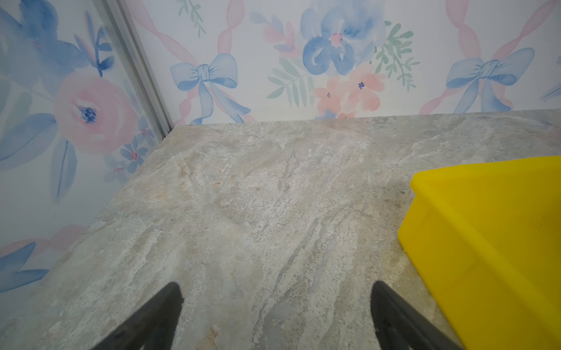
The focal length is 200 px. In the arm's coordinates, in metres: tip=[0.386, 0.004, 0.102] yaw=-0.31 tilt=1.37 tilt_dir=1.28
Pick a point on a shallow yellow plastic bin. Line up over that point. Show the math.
Shallow yellow plastic bin: at (509, 285)
Going straight down, the gripper lands: below the image
Gap right in the image ≈ 0.125 m
Gap up in the image ≈ 0.005 m
Image right, in the arm's axes = (cos(yaw), sin(yaw)) = (cos(-0.31), sin(-0.31)) = (0.952, -0.305)
Image up, in the arm's axes = (-sin(yaw), cos(yaw)) = (0.305, 0.952)
Move = gap right × image right + gap up × image up = 0.125 × (0.952, -0.305) + 0.005 × (0.305, 0.952) = (0.121, -0.033) m
New position = tip + move = (0.386, 0.004) + (0.121, -0.033) = (0.507, -0.029) m
Length of the move = √(0.121² + (-0.033)²) = 0.125 m
Lined up already (within 0.02 m)? 0.125 ≥ 0.02, so no
